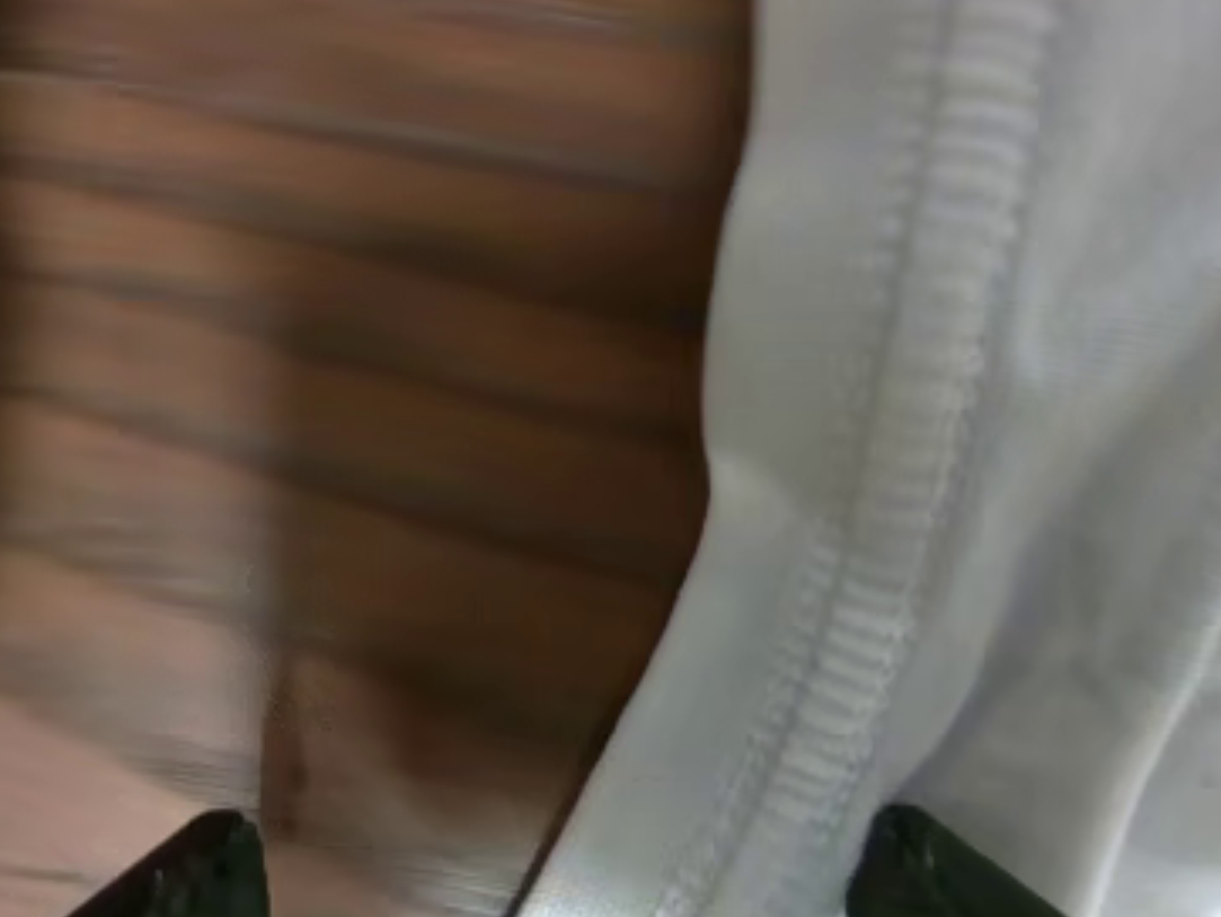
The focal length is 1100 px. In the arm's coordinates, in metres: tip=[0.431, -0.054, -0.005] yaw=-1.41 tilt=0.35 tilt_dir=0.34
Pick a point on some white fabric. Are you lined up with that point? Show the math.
White fabric: pixel (1165, 576)
Where the gripper would land: (552, 844)
Offset right in the picture ~ 0.051 m
Offset up in the picture ~ 0.026 m
Picture right, in the arm's axes = (cos(yaw), sin(yaw)) = (cos(-1.41), sin(-1.41)) = (0.160, -0.987)
Picture up, in the arm's axes = (-sin(yaw), cos(yaw)) = (0.987, 0.160)
Move = offset right * picture right + offset up * picture up = 0.051 * (0.160, -0.987) + 0.026 * (0.987, 0.160) = (0.034, -0.046) m
Goal = tip + move = (0.431, -0.054) + (0.034, -0.046) = (0.465, -0.100) m
Length of the move = sqrt(0.034**2 + (-0.046)**2) = 0.057 m
Lined up (within 0.02 m)? 0.057 >= 0.02, so no
